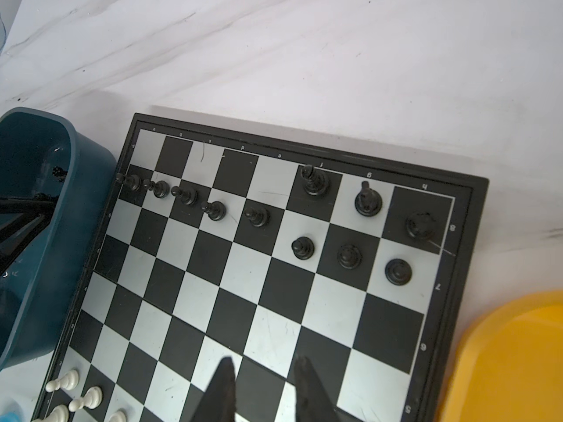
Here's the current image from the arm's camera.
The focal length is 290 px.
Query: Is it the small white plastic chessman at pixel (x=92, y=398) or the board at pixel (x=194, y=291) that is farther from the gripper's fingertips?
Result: the small white plastic chessman
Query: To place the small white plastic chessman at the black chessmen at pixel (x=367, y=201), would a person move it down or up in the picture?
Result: up
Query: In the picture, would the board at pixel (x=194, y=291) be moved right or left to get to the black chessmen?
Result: right
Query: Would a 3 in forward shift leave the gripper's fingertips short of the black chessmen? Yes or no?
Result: yes
